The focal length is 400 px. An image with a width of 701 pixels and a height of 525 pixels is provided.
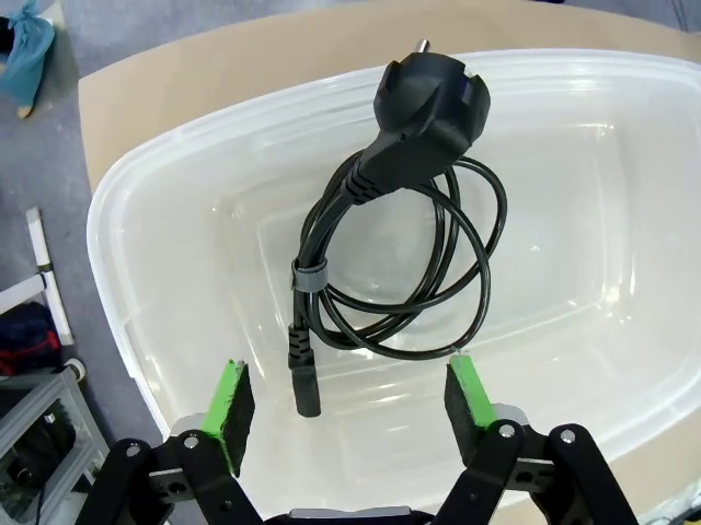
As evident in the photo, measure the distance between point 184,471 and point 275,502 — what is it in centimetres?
13.5

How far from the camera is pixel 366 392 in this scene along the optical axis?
0.882ft

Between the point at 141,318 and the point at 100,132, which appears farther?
the point at 100,132

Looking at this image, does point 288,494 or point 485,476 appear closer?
point 485,476

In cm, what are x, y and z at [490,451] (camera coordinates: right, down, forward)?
(3.6, 4.6, 9.0)

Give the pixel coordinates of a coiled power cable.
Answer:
(422, 109)

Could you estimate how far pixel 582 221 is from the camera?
0.822ft

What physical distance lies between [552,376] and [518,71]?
0.648 feet

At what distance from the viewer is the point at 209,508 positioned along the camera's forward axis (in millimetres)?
73

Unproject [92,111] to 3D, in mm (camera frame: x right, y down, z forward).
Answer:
(-180, -112, 223)

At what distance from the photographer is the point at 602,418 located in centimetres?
19.6

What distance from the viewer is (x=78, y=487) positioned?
1108mm

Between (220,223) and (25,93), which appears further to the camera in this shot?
(25,93)

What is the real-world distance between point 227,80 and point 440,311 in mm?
207

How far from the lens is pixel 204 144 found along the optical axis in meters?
0.139

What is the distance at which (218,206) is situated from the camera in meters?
0.222

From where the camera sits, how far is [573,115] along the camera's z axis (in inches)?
8.59

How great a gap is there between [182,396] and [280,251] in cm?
10.8

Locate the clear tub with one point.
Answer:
(131,186)
